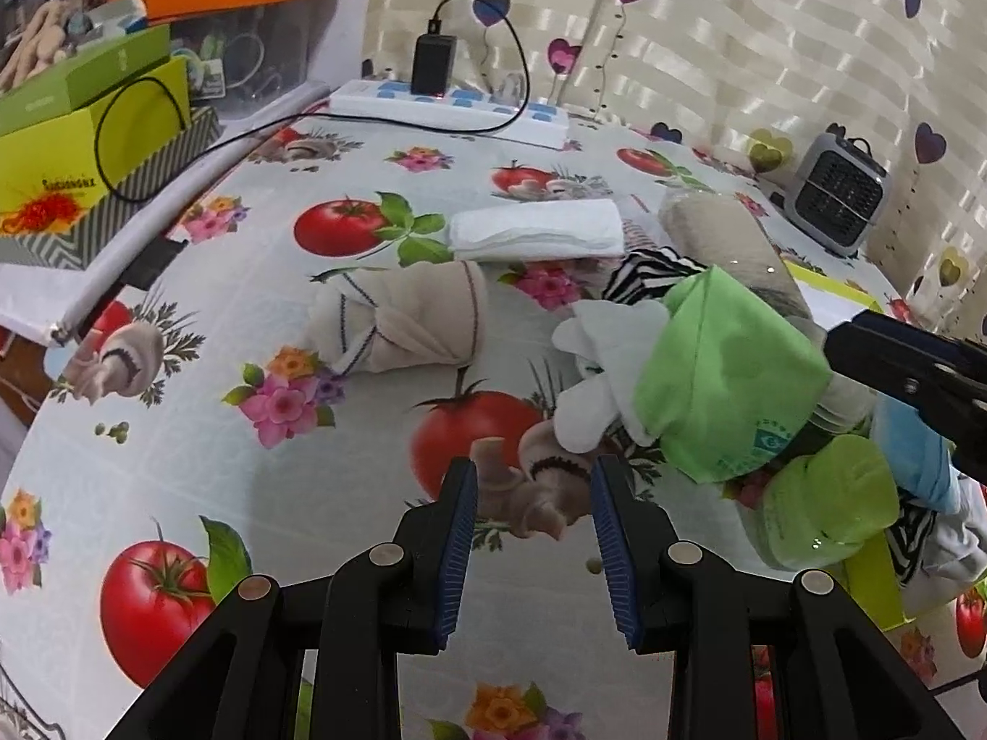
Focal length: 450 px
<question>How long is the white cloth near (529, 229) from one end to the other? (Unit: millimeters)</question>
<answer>About 103 mm, I think.</answer>
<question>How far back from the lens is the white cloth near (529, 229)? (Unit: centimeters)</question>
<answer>I'd estimate 24.9 cm.</answer>
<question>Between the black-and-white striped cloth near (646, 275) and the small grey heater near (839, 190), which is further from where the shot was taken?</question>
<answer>the small grey heater</answer>
